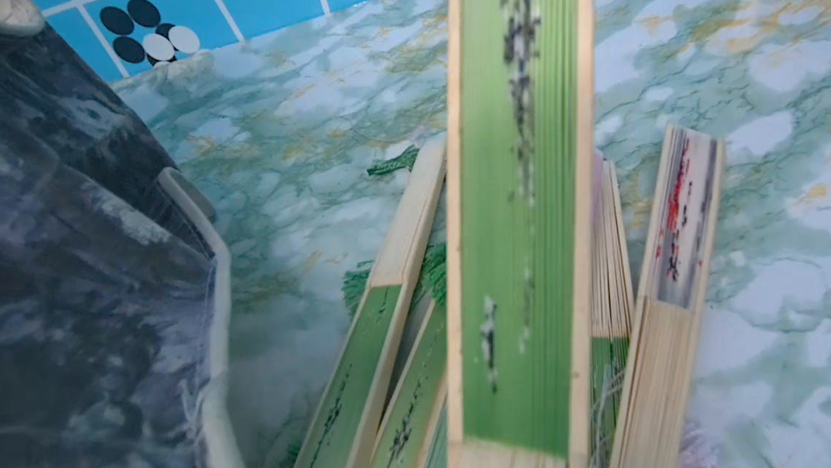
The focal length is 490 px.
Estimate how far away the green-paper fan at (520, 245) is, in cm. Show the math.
True size ≈ 2.6 cm
Edges: (447, 245), (590, 246)
Apparent size = √((590 - 447)² + (246 - 245)²) = 143 px
Depth = focal length · true size / apparent size = 490 · 2.6 / 143 = 8.9 cm
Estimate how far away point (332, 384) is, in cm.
23.4
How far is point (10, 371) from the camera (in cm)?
10.3
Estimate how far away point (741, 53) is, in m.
0.324
